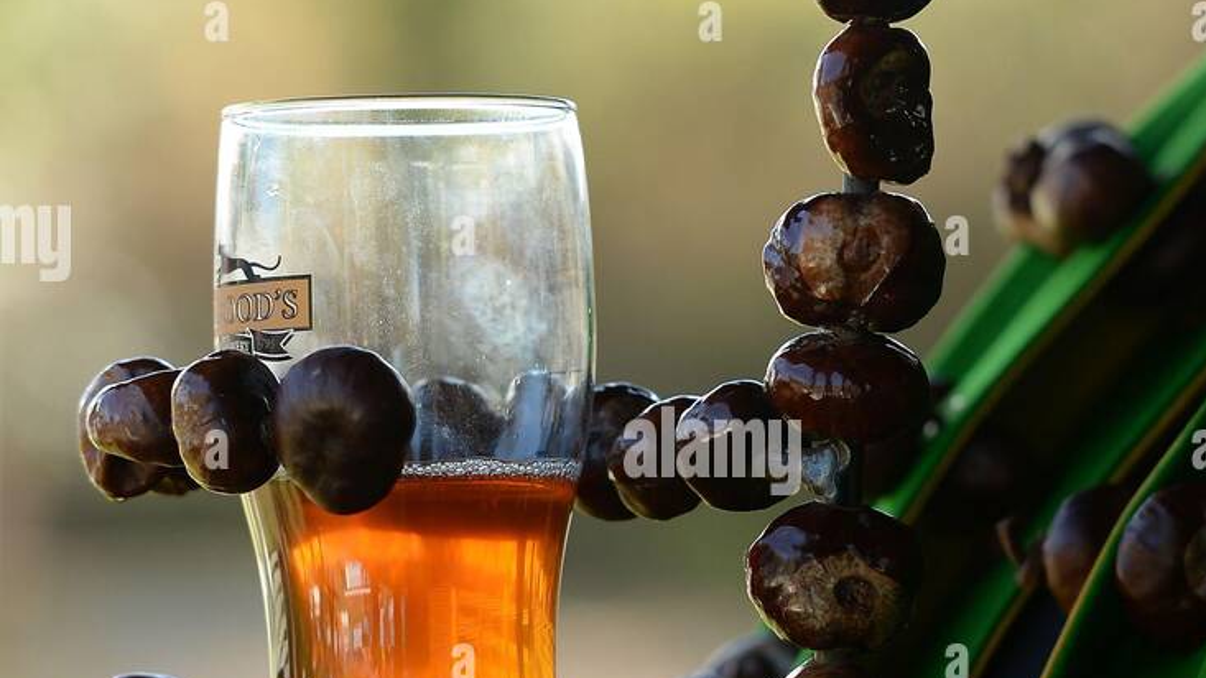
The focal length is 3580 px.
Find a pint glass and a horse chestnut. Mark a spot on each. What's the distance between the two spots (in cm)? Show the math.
Pint glass: at (481, 456), depth ≈ 61.7 cm
Horse chestnut: at (856, 262), depth ≈ 61.2 cm
Difference across the image ≈ 7.2 cm
Depth difference = 61.7 - 61.2 = 0.5 cm
Straight-line distance = √(difference across the image² + depth difference²) = √(7.2² + 0.5²) = 7.2 cm
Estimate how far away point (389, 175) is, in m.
0.622
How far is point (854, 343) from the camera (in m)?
0.612
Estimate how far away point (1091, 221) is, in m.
0.803
